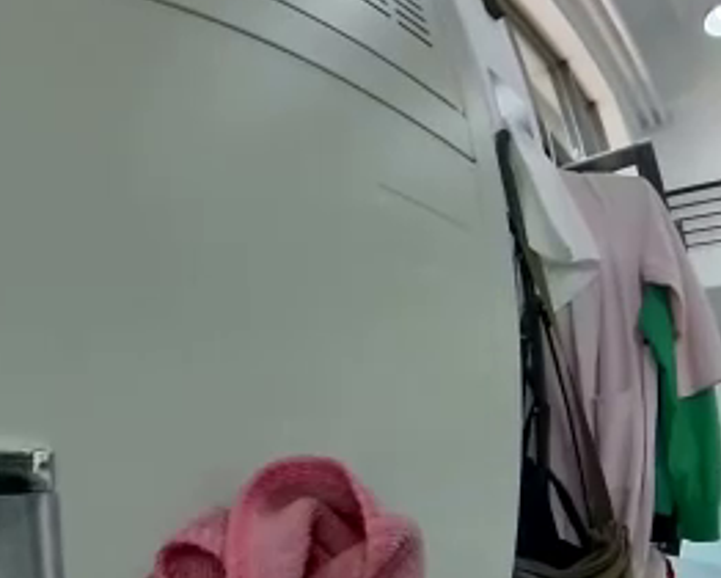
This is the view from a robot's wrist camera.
Checking: how far is pixel x=370, y=337 from my camera right now? Round it. -> Roughly 0.16 metres
Q: distance between pixel x=485, y=89 and the door @ x=169, y=240? Round it. -> Roughly 1.74 metres
Distance, pixel x=510, y=560 to pixel x=345, y=122? Round it. -> Roughly 0.24 metres
